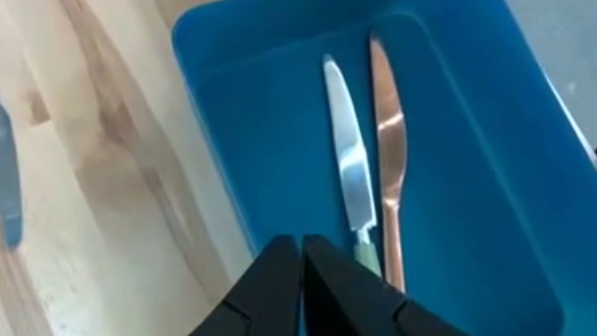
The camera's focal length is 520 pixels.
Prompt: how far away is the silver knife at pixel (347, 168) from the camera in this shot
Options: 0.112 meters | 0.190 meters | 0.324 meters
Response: 0.324 meters

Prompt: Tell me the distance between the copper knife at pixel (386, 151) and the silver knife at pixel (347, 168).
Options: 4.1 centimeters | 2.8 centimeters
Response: 2.8 centimeters

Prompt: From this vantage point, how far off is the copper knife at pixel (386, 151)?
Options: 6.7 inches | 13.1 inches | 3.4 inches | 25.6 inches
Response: 13.1 inches

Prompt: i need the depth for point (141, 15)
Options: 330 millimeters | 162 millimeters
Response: 330 millimeters

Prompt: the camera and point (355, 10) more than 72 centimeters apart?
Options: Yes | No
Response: No

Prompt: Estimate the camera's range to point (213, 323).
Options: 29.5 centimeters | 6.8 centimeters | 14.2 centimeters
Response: 6.8 centimeters

